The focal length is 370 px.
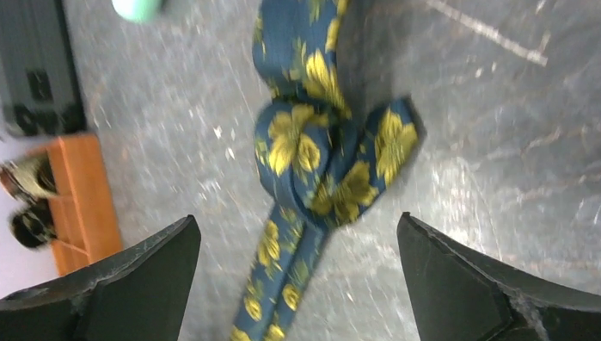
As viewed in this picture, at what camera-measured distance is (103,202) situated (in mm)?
565

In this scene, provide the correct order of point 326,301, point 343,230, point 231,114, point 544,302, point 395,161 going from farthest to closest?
point 231,114 → point 326,301 → point 343,230 → point 395,161 → point 544,302

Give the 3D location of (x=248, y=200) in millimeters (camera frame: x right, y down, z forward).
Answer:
(-45, 26, 327)

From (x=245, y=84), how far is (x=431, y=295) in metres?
0.233

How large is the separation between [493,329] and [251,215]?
0.268 m

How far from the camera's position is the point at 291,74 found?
203 millimetres

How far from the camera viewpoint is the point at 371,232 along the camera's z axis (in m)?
0.242

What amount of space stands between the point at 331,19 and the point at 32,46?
0.531 meters

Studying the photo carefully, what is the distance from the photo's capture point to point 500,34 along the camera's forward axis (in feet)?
0.561

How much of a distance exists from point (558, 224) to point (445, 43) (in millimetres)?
101

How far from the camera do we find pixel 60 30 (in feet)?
1.802

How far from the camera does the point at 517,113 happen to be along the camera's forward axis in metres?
0.172

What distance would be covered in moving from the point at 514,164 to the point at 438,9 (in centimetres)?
8.5

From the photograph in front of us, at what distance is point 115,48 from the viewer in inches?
18.06

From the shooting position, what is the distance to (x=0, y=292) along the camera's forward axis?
0.680 metres

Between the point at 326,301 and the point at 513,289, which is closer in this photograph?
the point at 513,289

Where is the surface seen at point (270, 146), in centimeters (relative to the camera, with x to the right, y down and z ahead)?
(-1.6, -1.2, 19.5)

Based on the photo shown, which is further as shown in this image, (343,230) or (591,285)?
(343,230)

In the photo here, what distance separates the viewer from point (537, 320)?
6.2 centimetres

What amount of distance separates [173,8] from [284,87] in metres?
0.206

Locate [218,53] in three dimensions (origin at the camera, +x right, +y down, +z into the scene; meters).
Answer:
(-0.069, -0.099, 0.319)

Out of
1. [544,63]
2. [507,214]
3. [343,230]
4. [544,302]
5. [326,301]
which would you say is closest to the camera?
[544,302]

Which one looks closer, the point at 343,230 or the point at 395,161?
the point at 395,161
